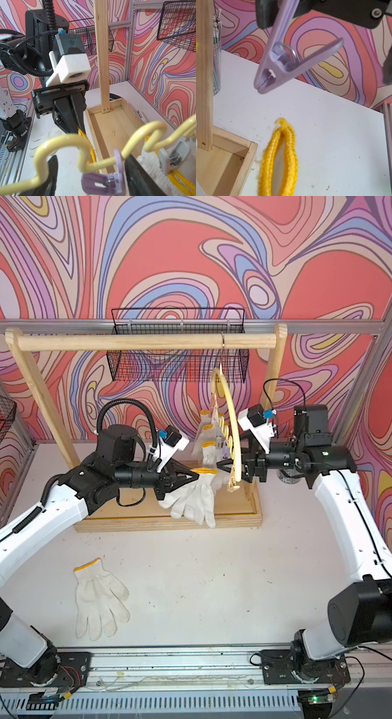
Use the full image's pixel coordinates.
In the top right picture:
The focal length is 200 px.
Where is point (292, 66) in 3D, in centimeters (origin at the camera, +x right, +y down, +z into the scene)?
(-0.2, -1.8, 12.2)

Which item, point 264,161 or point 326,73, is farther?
point 326,73

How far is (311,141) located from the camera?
0.52 m

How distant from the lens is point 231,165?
40.9cm

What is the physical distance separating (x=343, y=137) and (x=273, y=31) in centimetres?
48.7

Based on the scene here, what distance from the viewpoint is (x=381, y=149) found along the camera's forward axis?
57.2 centimetres

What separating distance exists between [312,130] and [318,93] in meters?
0.15

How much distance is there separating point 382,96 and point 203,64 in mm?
609

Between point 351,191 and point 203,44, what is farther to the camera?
point 351,191

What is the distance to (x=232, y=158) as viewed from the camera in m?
0.42

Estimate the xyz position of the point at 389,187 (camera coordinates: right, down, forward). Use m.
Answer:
(0.224, 0.200, 0.500)

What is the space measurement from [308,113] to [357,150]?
6.22 inches

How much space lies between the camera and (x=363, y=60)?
0.64 meters

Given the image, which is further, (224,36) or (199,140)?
(224,36)

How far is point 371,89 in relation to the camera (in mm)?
699

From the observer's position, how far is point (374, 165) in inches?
20.77

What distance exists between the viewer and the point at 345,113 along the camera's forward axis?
0.63 metres
